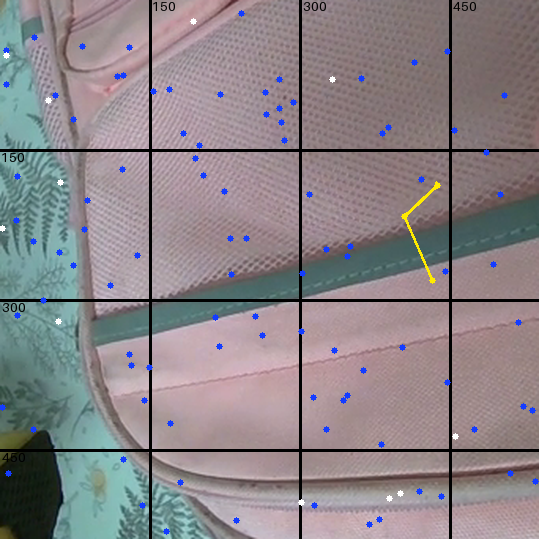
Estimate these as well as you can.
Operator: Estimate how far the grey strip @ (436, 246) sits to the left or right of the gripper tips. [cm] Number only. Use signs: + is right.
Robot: +2.7
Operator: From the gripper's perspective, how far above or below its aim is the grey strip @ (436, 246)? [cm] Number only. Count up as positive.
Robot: +0.7
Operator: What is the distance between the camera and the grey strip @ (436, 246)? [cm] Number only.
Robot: 14.0
